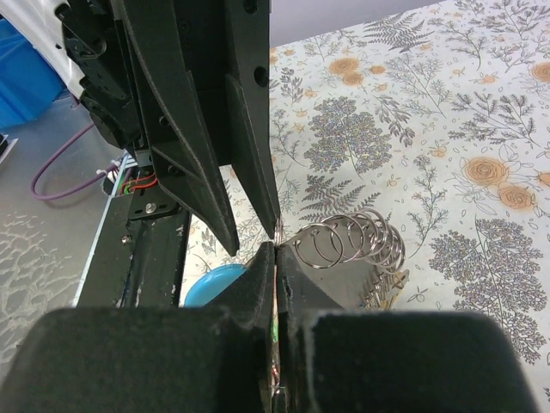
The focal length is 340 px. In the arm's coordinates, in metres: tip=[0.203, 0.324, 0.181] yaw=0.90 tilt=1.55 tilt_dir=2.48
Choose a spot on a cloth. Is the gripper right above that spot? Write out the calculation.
Cloth: pixel (411, 115)
Spot straight below the gripper: (330, 357)
Gap right in the image ≈ 0.129 m
Gap up in the image ≈ 0.277 m
Image right, in the arm's axes = (cos(yaw), sin(yaw)) = (cos(0.90), sin(0.90)) = (0.622, 0.783)
Image up, in the arm's axes = (-sin(yaw), cos(yaw)) = (-0.783, 0.622)
Move = gap right * image right + gap up * image up = 0.129 * (0.622, 0.783) + 0.277 * (-0.783, 0.622) = (-0.137, 0.273) m
Goal = tip + move = (0.203, 0.324) + (-0.137, 0.273) = (0.066, 0.597) m
Length of the move = sqrt((-0.137)^2 + 0.273^2) = 0.305 m
Lined up (within 0.02 m)? 0.305 >= 0.02, so no
